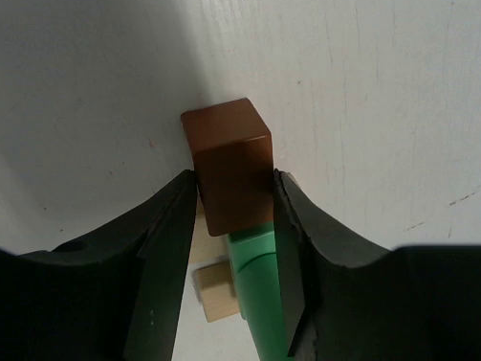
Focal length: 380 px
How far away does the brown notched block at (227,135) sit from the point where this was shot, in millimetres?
approximately 135 millimetres
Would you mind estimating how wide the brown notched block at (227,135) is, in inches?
approximately 1.1 inches
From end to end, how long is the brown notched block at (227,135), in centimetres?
approximately 5.2 centimetres
